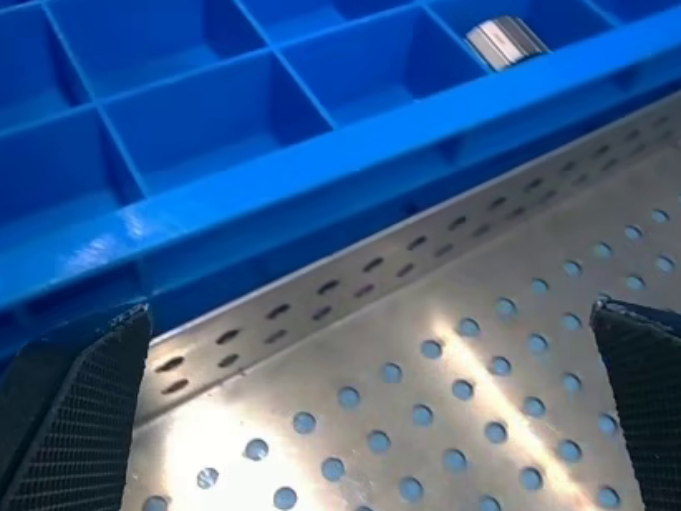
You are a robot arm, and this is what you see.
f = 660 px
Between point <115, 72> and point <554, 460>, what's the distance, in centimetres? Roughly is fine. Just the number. 19
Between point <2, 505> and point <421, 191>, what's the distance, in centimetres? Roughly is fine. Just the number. 15
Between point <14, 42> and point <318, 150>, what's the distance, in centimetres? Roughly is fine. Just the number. 12
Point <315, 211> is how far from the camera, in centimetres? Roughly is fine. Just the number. 16
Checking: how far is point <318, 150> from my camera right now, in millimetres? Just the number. 156
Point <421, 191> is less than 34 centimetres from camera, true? Yes.
